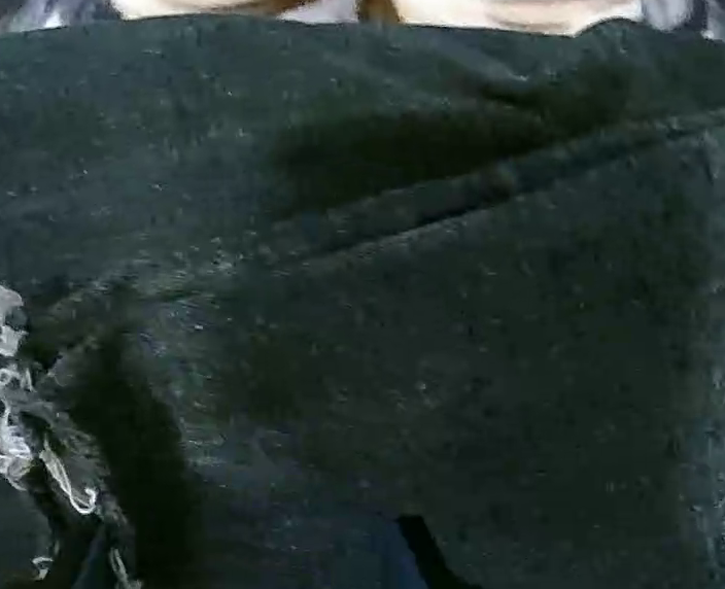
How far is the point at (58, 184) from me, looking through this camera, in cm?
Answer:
14.2
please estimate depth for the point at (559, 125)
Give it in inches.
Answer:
5.6
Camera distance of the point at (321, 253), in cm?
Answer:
13.7
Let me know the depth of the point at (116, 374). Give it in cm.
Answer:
13.2
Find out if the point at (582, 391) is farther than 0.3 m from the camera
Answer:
no
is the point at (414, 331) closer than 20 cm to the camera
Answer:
yes
